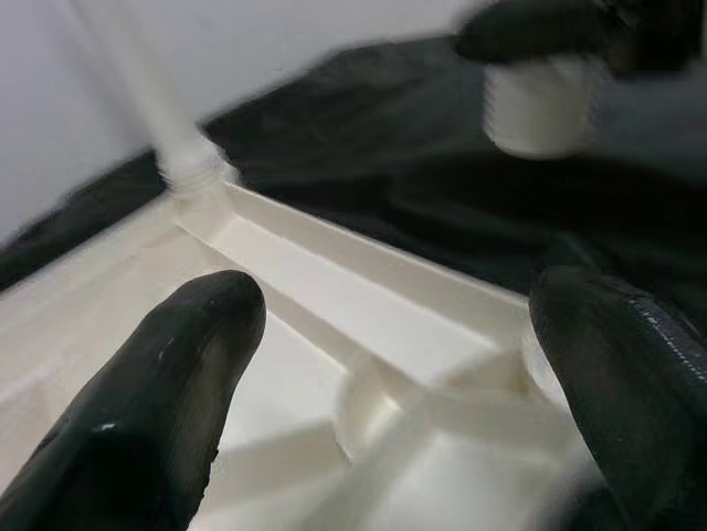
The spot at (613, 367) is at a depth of 7.3 centimeters.
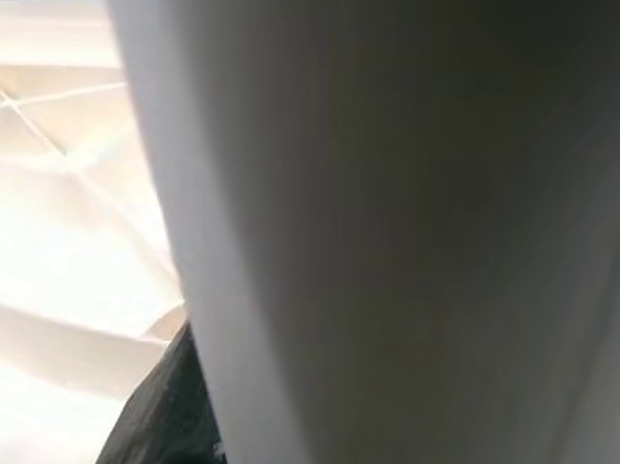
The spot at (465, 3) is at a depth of 4.4 centimeters.
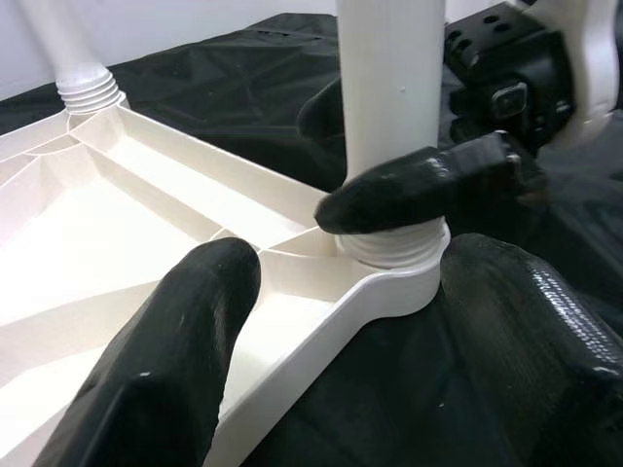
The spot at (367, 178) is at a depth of 13.7 centimeters.
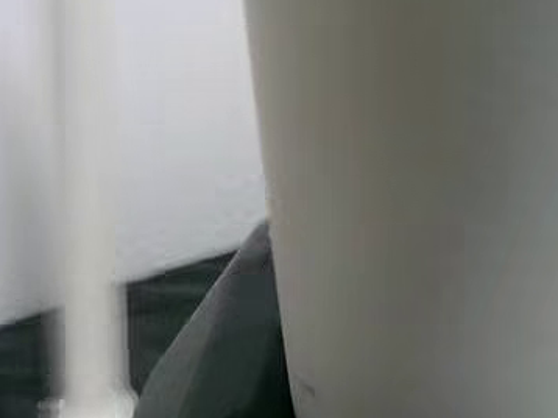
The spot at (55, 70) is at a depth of 50.7 centimeters.
